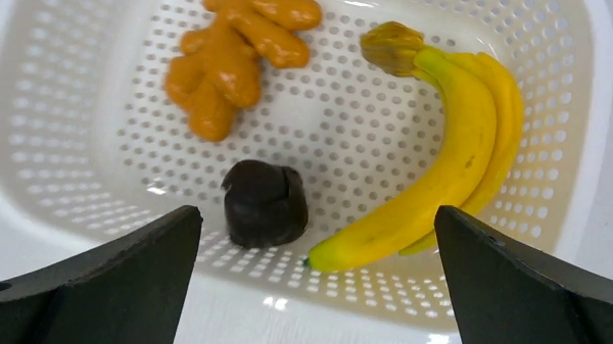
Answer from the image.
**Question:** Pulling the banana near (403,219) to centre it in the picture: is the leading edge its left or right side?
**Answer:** Left

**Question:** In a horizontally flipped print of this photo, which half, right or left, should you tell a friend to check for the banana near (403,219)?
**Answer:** Left

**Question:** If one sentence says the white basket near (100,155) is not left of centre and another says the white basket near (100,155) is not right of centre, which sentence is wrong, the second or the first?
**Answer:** The first

